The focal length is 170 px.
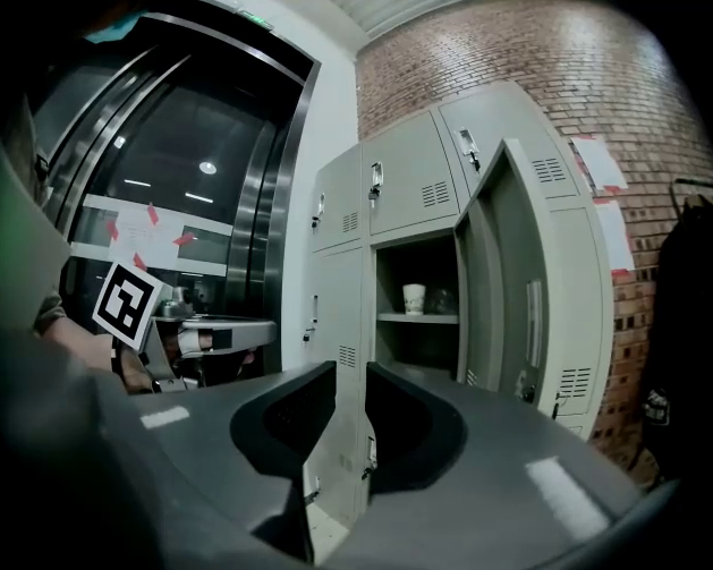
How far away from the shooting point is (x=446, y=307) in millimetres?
448

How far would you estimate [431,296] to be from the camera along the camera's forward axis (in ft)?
1.637

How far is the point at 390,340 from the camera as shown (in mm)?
630

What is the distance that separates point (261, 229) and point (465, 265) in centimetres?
75.5

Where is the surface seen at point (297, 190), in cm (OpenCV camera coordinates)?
(-28.0, -44.6, 72.7)

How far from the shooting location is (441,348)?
67.7 centimetres

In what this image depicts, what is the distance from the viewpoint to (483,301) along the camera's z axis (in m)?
0.235

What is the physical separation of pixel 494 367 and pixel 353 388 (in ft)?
1.420

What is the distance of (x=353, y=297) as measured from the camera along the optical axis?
54.2 centimetres

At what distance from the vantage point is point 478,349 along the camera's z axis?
248 millimetres

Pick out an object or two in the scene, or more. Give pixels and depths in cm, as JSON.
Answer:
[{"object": "cup", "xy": [415, 297], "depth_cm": 49.0}]

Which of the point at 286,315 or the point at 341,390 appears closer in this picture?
the point at 341,390

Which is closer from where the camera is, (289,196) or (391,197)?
(391,197)

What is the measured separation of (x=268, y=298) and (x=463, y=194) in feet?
2.270

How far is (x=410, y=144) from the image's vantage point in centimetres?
44.5

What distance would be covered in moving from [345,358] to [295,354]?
25.8cm

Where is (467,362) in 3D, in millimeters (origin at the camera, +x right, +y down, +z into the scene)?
(245, 171, 323)

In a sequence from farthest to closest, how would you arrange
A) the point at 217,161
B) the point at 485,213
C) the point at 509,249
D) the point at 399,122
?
1. the point at 217,161
2. the point at 399,122
3. the point at 485,213
4. the point at 509,249
